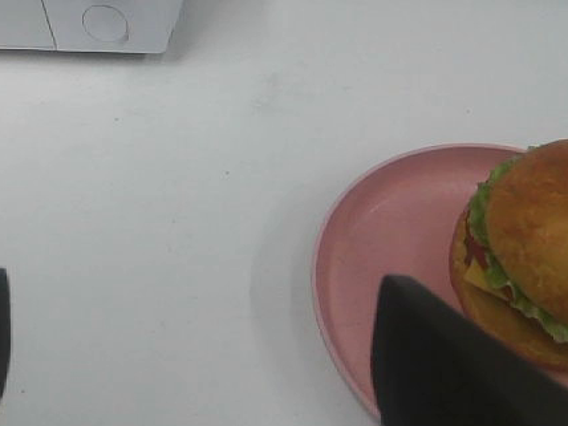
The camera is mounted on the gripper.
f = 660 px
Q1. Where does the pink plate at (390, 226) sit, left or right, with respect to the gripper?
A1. right

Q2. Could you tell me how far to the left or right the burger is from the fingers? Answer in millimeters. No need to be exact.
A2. 161 millimetres right

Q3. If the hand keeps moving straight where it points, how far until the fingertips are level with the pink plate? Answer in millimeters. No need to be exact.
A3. 271 millimetres

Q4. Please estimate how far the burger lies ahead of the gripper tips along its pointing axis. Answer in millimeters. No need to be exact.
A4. 170 millimetres

